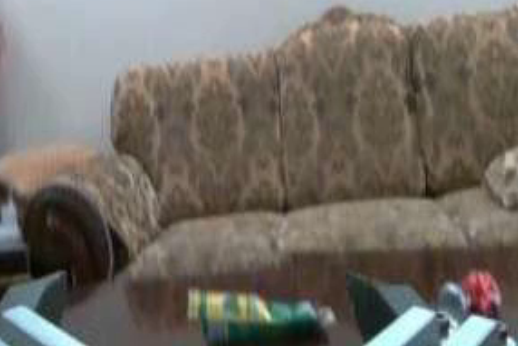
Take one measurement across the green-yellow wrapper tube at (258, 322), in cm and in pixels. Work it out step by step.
Actual size ≈ 23.5 cm
Opposite edges: (188, 317), (322, 328)
Size in the image = √((322 - 188)² + (328 - 317)²) = 134 px
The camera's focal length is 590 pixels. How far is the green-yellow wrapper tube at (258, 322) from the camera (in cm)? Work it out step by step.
Distance from the camera = focal length × actual size / size in the image = 590 × 23.5 / 134 = 103.5 cm
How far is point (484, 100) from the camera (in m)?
2.20
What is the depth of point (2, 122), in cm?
306.9
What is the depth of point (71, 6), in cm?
297.6
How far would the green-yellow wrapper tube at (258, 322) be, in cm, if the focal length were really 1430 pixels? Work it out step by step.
Distance from the camera = focal length × actual size / size in the image = 1430 × 23.5 / 134 = 250.8 cm
